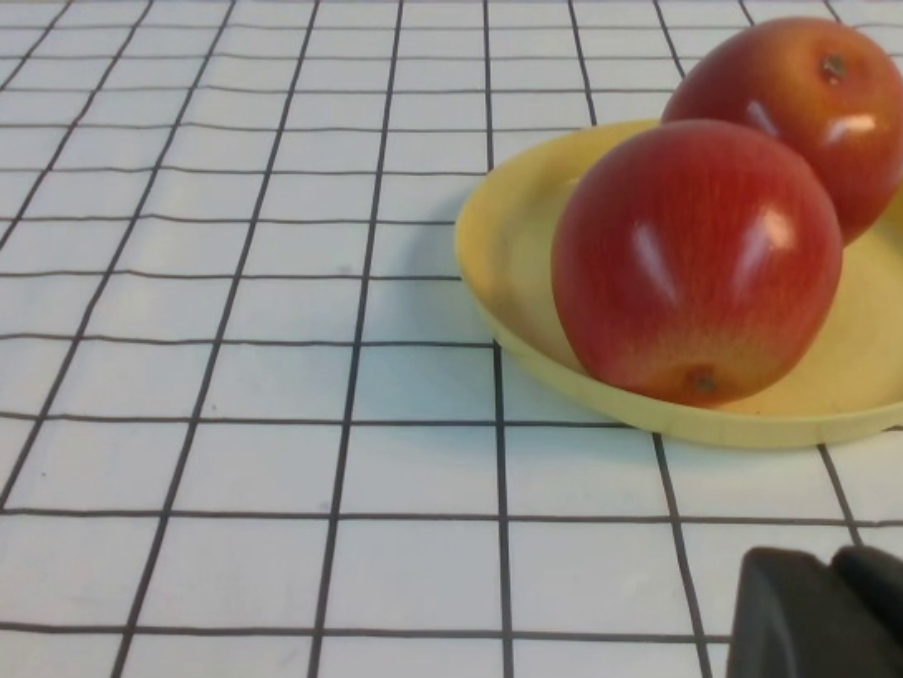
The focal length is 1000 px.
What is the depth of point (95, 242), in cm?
39.1
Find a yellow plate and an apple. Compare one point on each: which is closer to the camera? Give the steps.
Yellow plate: pixel (888, 352), depth ≈ 32.8 cm
Apple: pixel (696, 241), depth ≈ 26.3 cm
Comparison: 26.3 < 32.8
Closer: apple
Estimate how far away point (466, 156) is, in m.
0.436
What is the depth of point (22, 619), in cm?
25.9
